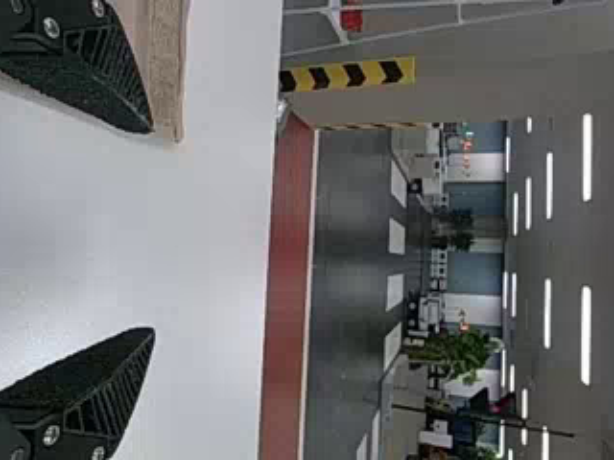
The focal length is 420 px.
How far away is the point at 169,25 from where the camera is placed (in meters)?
0.308

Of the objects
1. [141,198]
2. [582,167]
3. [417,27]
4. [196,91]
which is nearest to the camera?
[141,198]

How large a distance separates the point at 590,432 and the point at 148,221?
6.645 meters

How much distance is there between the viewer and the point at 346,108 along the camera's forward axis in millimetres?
2532

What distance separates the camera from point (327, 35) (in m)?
2.162

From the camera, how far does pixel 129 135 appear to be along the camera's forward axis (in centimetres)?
29.2

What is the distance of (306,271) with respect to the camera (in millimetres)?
3036

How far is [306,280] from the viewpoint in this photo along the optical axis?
3.040 metres

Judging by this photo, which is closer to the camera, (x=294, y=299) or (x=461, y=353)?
(x=294, y=299)

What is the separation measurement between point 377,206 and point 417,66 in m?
3.605

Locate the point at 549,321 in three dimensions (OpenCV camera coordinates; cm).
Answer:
(446.6, 167.8, 753.7)

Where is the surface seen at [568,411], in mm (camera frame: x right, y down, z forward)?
(3957, 2741, 6172)

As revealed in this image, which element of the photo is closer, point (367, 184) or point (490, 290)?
point (367, 184)

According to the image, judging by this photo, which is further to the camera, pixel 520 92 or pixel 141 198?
pixel 520 92

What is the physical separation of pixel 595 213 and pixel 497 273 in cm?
708.7

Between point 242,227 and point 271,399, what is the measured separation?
233.3 centimetres

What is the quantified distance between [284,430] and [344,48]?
235.7 cm

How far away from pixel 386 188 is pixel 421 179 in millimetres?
2703

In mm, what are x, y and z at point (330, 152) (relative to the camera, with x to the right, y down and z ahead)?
(206, -665, 3561)

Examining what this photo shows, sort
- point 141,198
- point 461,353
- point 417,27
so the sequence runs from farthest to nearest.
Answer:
1. point 461,353
2. point 417,27
3. point 141,198

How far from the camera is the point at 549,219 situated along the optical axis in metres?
7.751

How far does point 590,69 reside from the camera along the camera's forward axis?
1.876 m

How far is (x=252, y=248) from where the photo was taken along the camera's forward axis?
46.4 cm
